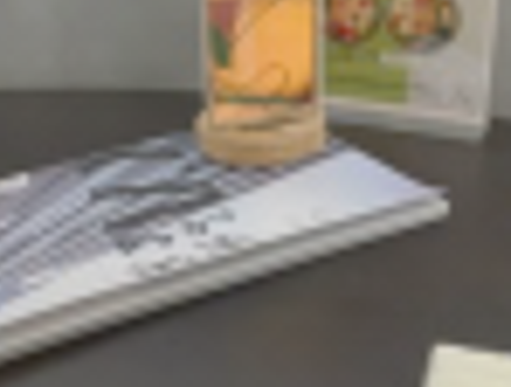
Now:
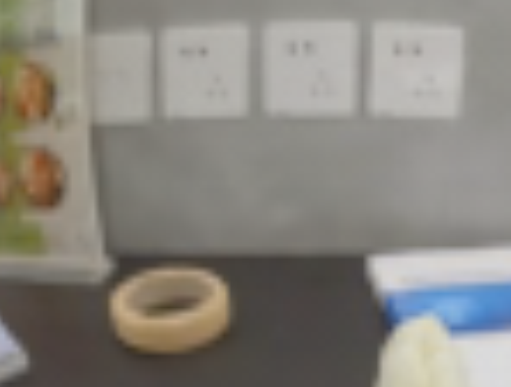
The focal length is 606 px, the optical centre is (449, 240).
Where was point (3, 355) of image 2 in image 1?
[414, 197]
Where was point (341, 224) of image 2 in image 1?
out of view
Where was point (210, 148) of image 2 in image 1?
out of view
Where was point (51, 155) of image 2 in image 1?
out of view
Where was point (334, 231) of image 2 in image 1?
out of view
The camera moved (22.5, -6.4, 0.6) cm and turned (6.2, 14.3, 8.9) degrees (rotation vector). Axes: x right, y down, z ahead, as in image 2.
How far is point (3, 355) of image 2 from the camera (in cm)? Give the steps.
Match in image 1: (414, 197)
Lens distortion: too large to triangulate
Depth by eye: about 36.2 cm
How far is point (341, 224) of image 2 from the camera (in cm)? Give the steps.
Match in image 1: out of view, so can't triangulate
Depth by eye: about 60.3 cm
